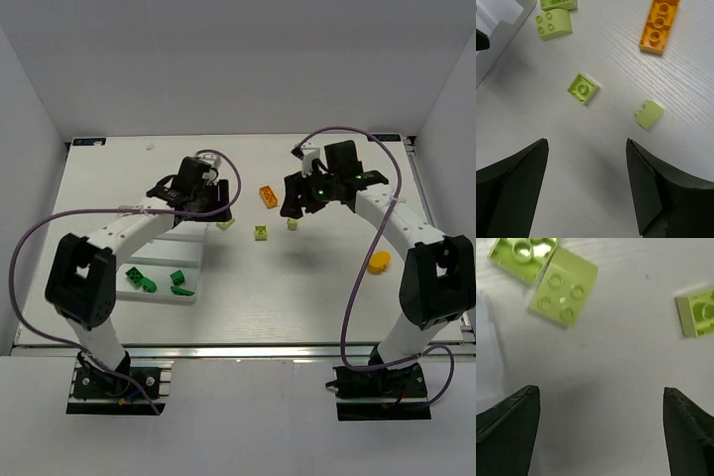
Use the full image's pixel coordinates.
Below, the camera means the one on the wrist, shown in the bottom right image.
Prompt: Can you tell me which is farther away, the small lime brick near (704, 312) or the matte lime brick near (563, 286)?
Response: the small lime brick

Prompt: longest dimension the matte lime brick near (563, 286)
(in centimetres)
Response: around 5 centimetres

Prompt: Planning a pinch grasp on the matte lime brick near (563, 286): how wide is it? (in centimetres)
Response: around 3 centimetres

